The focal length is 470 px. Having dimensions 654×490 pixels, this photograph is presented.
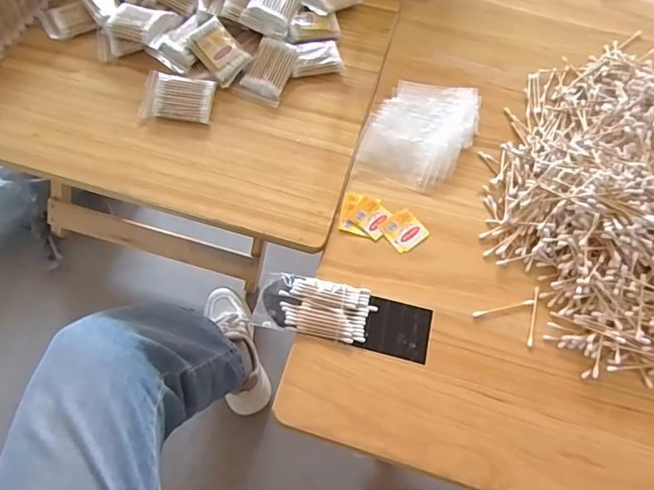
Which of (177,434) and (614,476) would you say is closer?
(614,476)

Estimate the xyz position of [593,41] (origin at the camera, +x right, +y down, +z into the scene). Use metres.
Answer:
(0.393, -0.302, 0.727)

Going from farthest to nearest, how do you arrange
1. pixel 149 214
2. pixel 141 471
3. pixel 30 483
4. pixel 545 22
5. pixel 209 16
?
pixel 149 214, pixel 545 22, pixel 209 16, pixel 141 471, pixel 30 483

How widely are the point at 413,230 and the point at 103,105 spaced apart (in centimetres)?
43.3

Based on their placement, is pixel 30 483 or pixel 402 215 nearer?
pixel 30 483

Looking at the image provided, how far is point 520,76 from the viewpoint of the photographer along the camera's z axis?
686 millimetres

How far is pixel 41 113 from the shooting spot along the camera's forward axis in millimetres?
599

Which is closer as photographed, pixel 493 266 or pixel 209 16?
pixel 493 266

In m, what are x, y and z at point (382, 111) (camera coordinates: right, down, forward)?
(0.072, -0.174, 0.622)

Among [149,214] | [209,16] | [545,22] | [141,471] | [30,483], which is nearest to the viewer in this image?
[30,483]

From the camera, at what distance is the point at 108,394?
45.4cm

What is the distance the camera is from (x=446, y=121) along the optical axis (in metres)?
0.617

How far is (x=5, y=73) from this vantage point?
632mm

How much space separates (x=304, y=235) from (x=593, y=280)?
0.308 meters

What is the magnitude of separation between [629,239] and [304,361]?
36.5 cm

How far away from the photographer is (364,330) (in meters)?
0.503

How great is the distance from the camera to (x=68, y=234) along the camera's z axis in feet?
3.506

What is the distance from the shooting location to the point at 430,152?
0.602m

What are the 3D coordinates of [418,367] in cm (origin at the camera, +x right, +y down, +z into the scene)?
(9.3, 12.6, 49.5)

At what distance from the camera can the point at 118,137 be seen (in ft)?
1.934

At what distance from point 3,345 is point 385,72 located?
978 mm

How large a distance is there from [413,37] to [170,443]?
818 millimetres

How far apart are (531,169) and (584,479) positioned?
33.9 centimetres
